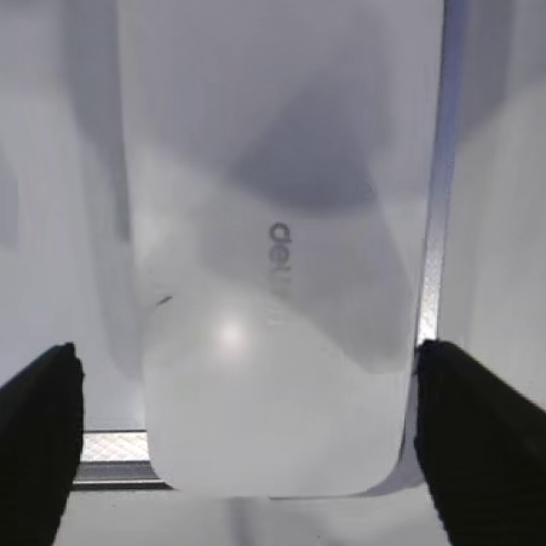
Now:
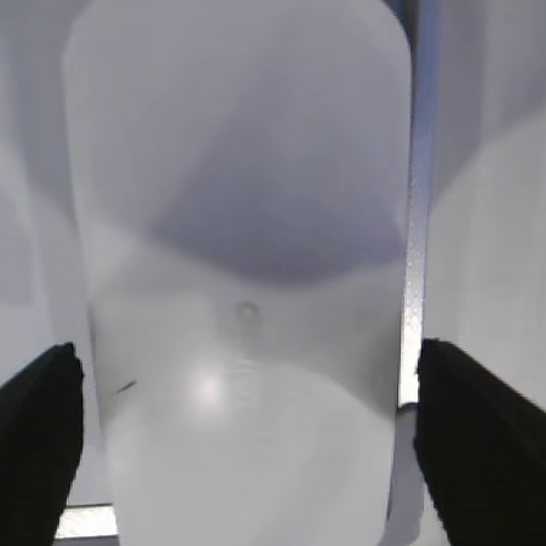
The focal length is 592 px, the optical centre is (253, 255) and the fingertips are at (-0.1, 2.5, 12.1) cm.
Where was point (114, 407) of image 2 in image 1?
[151, 324]
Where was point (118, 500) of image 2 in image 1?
[152, 423]
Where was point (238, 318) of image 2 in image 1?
[270, 240]
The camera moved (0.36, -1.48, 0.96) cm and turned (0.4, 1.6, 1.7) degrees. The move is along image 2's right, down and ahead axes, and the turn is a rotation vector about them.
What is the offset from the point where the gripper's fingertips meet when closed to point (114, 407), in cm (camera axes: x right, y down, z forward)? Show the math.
Match in image 1: (151, 324)
Lens distortion: small
Corrected for the turn = (151, 324) rotated by (-0.4, -1.6, -1.7) degrees = (136, 332)
Disparity in y = 332 - 407 = -75 px
Pixels from centre = 332 - 255 = 77 px
Depth = (focal length · move down - pixels from centre · move ahead) / disparity = (592 · (-1.48) - 77 · 0.96) / (-75) = (-876.16 - 73.92) / (-75) = -950.08 / (-75) = 12.7 cm
Right of the camera = (x - centre x) · depth / focal length = (114 - 253) · 12.7 / 592 = -3.0 cm
Down from the camera = (y - centre y) · depth / focal length = (407 - 255) · 12.7 / 592 = 3.3 cm
Offset = (right, down, depth) - fingertips = (-3.0, 3.3, 12.7) - (-0.1, 2.5, 12.1) = (-2.9, 0.8, 0.6) cm
Would closing now pinch that exact spot? maybe
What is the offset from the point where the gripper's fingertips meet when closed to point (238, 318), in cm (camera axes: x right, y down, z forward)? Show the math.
Match in image 1: (270, 240)
Lens distortion: small
Corrected for the turn = (270, 240) rotated by (-0.4, -1.6, -1.7) degrees = (253, 244)
Disparity in y = 244 - 318 = -74 px
Pixels from centre = 244 - 255 = -11 px
Depth = (focal length · move down - pixels from centre · move ahead) / disparity = (592 · (-1.48) - (-11) · 0.96) / (-74) = (-876.16 - (-10.56)) / (-74) = -865.6 / (-74) = 11.7 cm
Right of the camera = (x - centre x) · depth / focal length = (238 - 253) · 11.7 / 592 = -0.3 cm
Down from the camera = (y - centre y) · depth / focal length = (318 - 255) · 11.7 / 592 = 1.2 cm
Offset = (right, down, depth) - fingertips = (-0.3, 1.2, 11.7) - (-0.1, 2.5, 12.1) = (-0.2, -1.3, -0.4) cm
Would closing now pinch that exact spot? maybe
